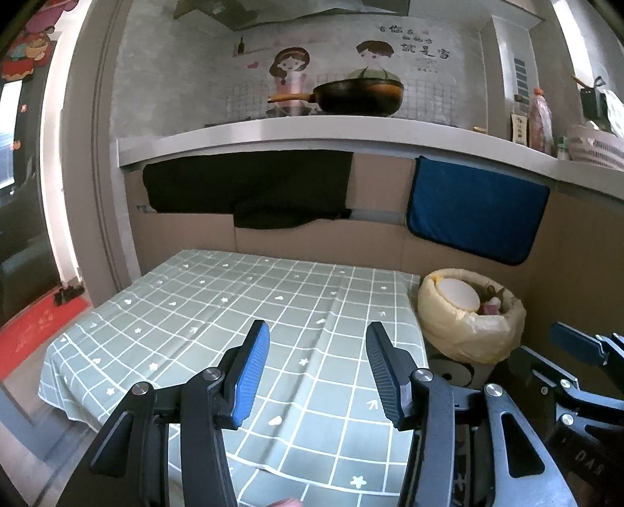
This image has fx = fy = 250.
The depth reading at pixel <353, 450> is 0.186 m.
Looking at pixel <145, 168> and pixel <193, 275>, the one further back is pixel <145, 168>.
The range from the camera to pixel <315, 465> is 0.171 m.
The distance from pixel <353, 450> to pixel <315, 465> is 0.040 m.
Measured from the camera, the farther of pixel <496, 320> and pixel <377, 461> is pixel <496, 320>.
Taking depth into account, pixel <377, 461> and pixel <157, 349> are 0.324 m apart.
